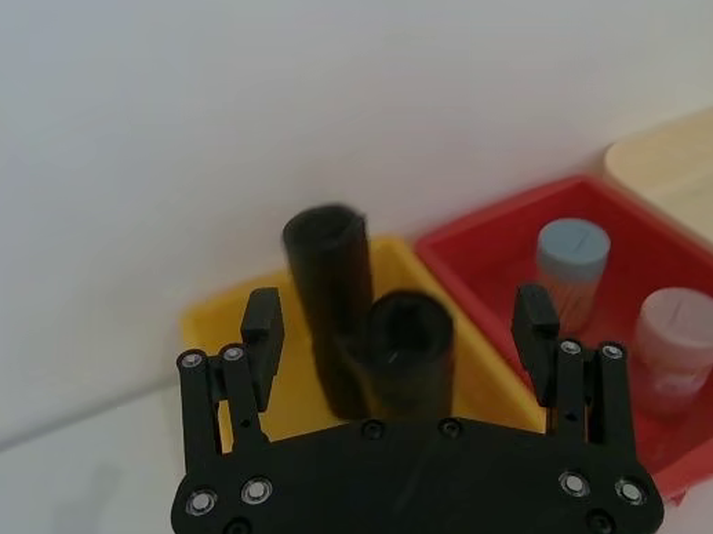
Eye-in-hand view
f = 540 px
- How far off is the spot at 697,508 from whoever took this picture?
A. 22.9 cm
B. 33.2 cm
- B
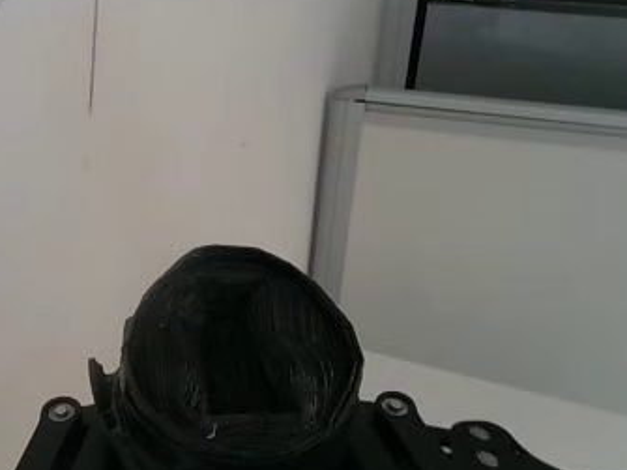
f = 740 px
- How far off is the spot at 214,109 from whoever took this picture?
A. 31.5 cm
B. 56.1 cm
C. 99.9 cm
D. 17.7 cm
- B
